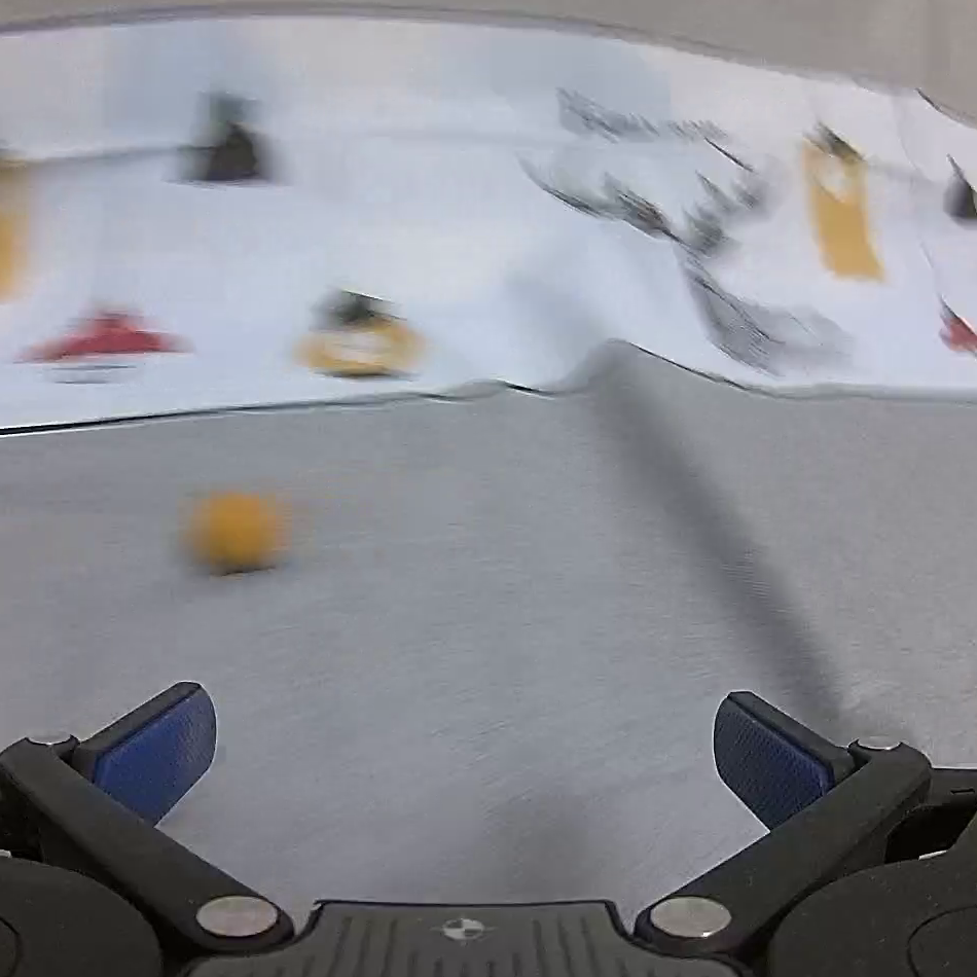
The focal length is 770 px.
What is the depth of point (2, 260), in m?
0.39
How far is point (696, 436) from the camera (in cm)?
32.1
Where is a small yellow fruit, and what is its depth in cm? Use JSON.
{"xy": [236, 532], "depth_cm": 25.0}
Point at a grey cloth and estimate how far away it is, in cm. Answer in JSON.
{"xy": [481, 671], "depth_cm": 23.0}
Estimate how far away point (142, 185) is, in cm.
41.7
